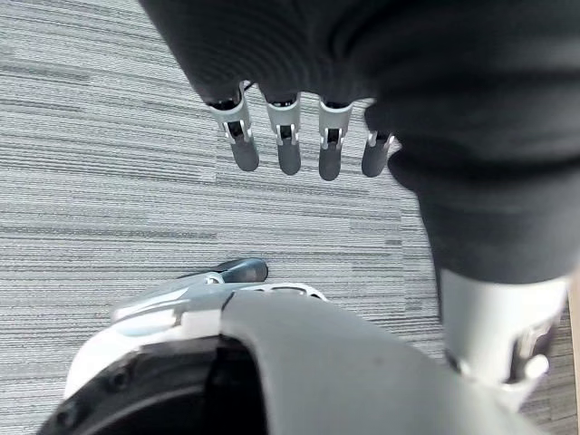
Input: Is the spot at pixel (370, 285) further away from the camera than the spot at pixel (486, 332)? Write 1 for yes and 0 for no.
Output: 1
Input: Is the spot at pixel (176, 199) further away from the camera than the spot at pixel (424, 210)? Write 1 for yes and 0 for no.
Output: 1
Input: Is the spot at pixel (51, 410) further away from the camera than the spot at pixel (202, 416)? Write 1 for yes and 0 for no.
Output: 1
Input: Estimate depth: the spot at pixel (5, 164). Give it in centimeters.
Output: Approximately 48 centimeters
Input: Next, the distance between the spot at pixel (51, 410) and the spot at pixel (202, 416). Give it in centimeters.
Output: Approximately 56 centimeters
